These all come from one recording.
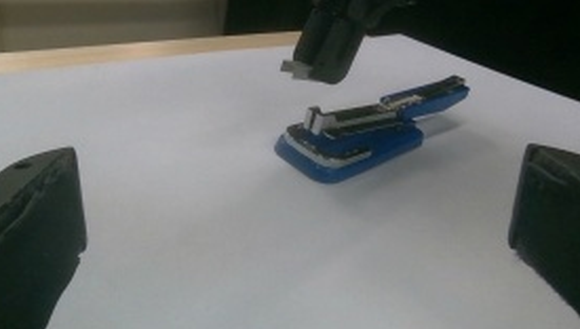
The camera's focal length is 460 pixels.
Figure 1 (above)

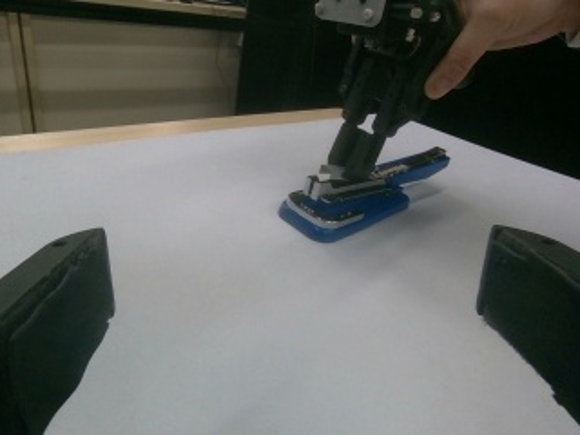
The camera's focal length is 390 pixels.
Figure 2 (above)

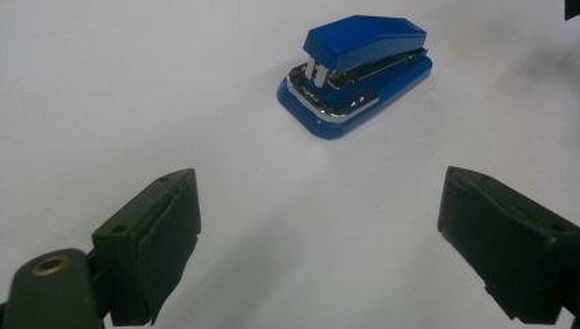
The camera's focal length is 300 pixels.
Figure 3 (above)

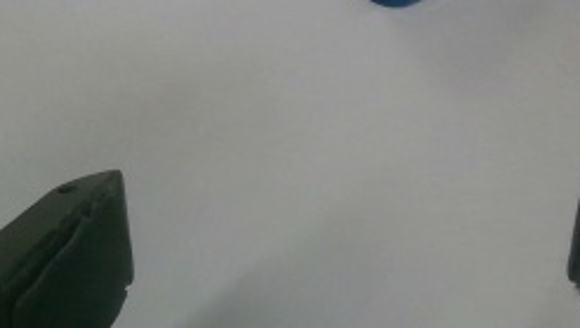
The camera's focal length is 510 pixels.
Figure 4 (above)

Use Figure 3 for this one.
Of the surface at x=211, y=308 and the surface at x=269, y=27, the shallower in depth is the surface at x=211, y=308.
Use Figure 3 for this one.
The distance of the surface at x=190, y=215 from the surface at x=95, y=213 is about 8.4cm.
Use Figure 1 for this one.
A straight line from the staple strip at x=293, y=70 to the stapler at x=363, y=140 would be 9.2cm long.
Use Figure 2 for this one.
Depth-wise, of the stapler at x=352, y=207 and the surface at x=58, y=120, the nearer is the stapler at x=352, y=207.
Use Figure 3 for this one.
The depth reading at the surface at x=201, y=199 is 15.5cm.
